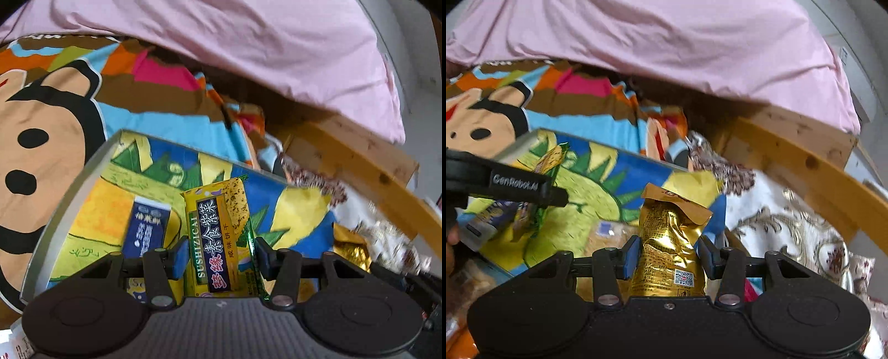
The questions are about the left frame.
- Along the camera's depth axis, how much farther is the pink sheet at (249, 46) than the yellow seaweed cracker packet at (218, 240)? Answer in cm.
- roughly 24 centimeters
- Along the camera's depth axis, how much farther is pixel (162, 112) than the dark blue packet at (146, 231)? Answer in cm.
- roughly 11 centimeters
- Along the camera's depth axis, how much farther is the gold pouch at (351, 248) than pixel (202, 256)? Answer in cm.
- roughly 3 centimeters
